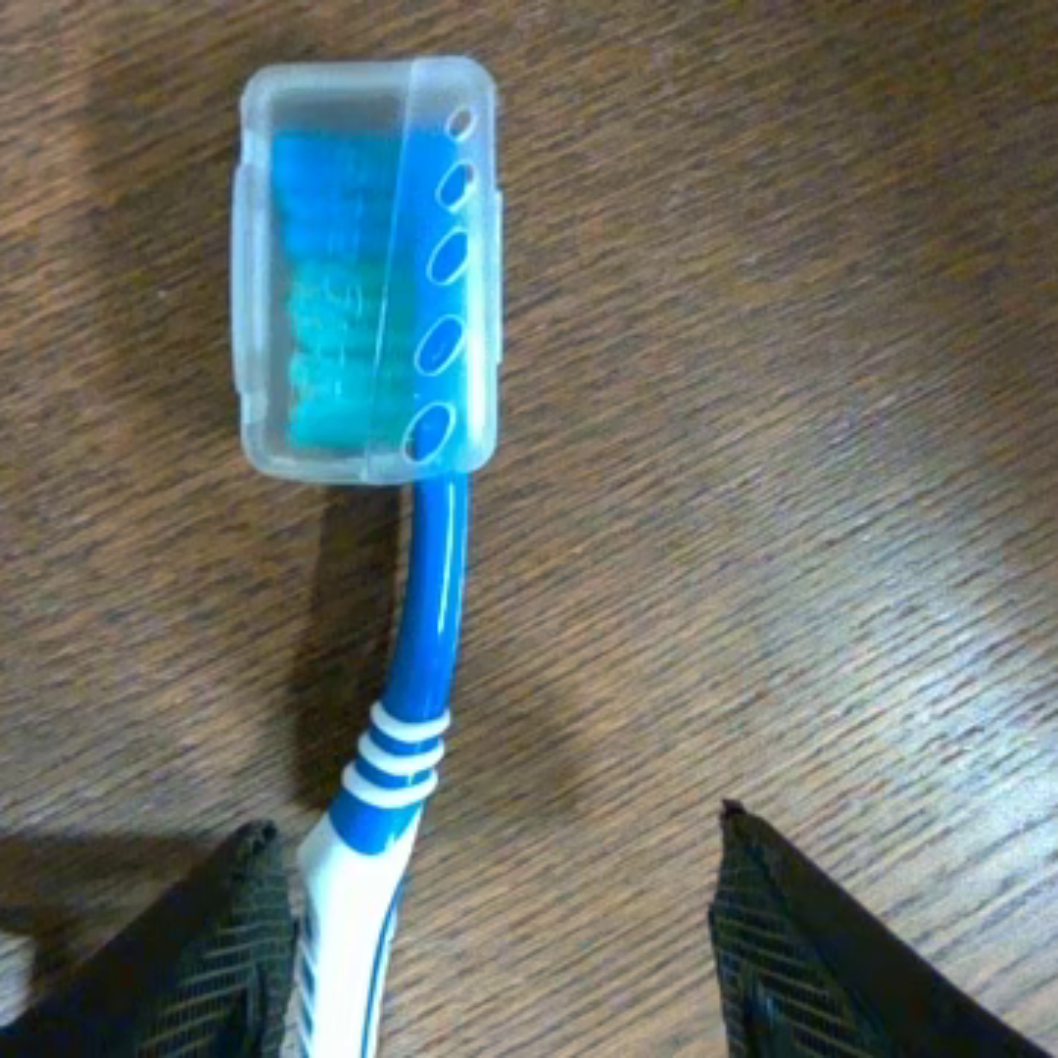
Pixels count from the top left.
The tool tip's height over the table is 1.6 cm.
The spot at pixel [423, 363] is 1.8 cm above the table.
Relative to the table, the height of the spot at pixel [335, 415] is 1.6 cm.
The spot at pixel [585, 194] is 0.0 cm above the table.
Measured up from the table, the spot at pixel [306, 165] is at 1.7 cm.
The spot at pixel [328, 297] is 1.6 cm above the table.
